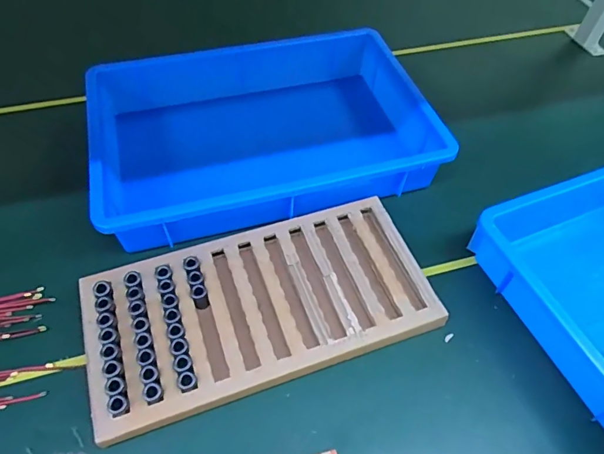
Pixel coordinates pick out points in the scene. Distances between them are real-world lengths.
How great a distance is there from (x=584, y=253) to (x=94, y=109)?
0.634 m

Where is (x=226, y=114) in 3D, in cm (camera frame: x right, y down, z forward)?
(-11.8, -17.6, 69.1)

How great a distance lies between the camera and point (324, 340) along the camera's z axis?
17.60 inches

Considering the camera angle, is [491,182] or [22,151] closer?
[491,182]

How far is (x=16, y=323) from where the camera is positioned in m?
0.460

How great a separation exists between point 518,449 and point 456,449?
0.061 meters

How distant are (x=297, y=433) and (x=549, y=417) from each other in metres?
0.248

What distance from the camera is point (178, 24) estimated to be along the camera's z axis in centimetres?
115.4

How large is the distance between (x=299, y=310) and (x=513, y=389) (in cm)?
23.1

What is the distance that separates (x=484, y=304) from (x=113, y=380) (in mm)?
397

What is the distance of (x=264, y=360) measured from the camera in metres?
0.433

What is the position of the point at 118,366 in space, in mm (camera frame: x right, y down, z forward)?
(-172, 130, 412)

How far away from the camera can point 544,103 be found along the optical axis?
27.46 inches

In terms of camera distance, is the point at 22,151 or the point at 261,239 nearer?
the point at 261,239

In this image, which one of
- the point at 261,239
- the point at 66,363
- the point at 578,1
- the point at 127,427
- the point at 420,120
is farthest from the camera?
the point at 578,1

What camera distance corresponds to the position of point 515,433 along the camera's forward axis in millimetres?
427

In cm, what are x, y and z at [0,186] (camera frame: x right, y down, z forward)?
(-59.7, -8.1, 87.3)

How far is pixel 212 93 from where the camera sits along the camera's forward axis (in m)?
0.692

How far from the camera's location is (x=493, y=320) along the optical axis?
1.611 feet

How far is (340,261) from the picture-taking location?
1.642 ft

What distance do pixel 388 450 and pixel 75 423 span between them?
291 mm

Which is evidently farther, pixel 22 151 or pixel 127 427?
pixel 22 151

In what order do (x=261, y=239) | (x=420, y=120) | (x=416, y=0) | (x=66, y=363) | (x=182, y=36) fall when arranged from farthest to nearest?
(x=182, y=36) > (x=416, y=0) > (x=420, y=120) > (x=261, y=239) > (x=66, y=363)
